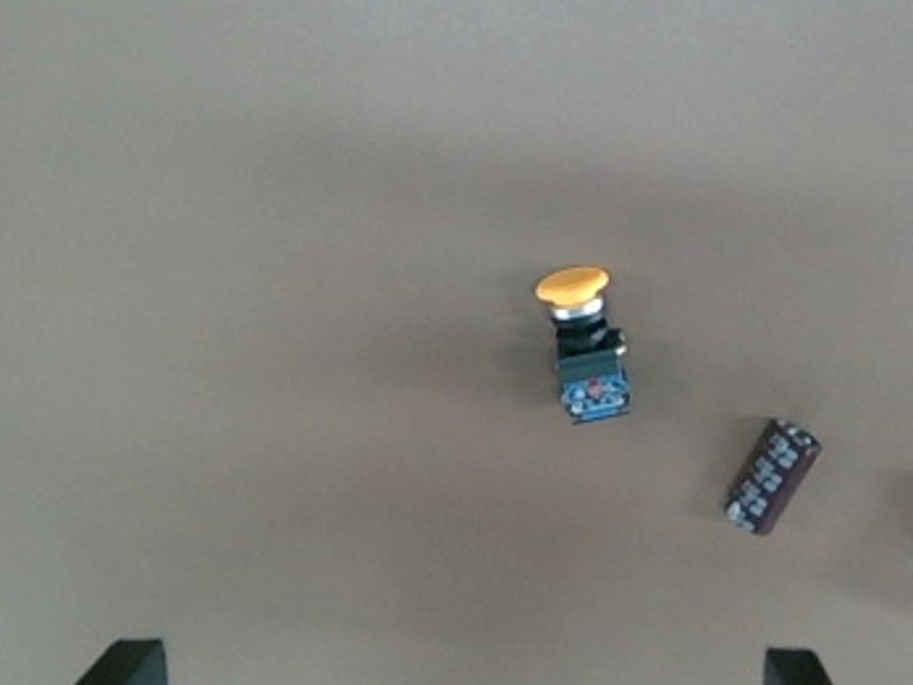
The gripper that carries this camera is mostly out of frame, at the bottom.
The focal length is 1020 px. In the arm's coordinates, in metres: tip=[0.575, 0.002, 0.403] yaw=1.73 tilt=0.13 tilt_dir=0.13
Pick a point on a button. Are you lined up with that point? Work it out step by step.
Button: pixel (588, 350)
Spot straight below the gripper: (516, 232)
Offset right in the picture ≈ 0.038 m
Offset up in the picture ≈ -0.060 m
Picture right, in the arm's axes = (cos(yaw), sin(yaw)) = (cos(1.73), sin(1.73)) = (-0.159, 0.987)
Picture up, in the arm's axes = (-sin(yaw), cos(yaw)) = (-0.987, -0.159)
Move = offset right · picture right + offset up · picture up = 0.038 · (-0.159, 0.987) + (-0.060) · (-0.987, -0.159) = (0.053, 0.047) m
Target = tip + move = (0.575, 0.002) + (0.053, 0.047) = (0.628, 0.049) m
Distance to move = √(0.053² + 0.047²) = 0.071 m
Lined up (within 0.02 m)? 0.071 ≥ 0.02, so no
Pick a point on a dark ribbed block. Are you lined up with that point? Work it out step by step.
Dark ribbed block: pixel (772, 473)
Spot straight below the gripper: (516, 232)
Offset right in the picture ≈ 0.141 m
Offset up in the picture ≈ -0.135 m
Picture right, in the arm's axes = (cos(yaw), sin(yaw)) = (cos(1.73), sin(1.73)) = (-0.159, 0.987)
Picture up, in the arm's axes = (-sin(yaw), cos(yaw)) = (-0.987, -0.159)
Move = offset right · picture right + offset up · picture up = 0.141 · (-0.159, 0.987) + (-0.135) · (-0.987, -0.159) = (0.111, 0.161) m
Target = tip + move = (0.575, 0.002) + (0.111, 0.161) = (0.686, 0.163) m
Distance to move = √(0.111² + 0.161²) = 0.196 m
Lined up (within 0.02 m)? 0.196 ≥ 0.02, so no
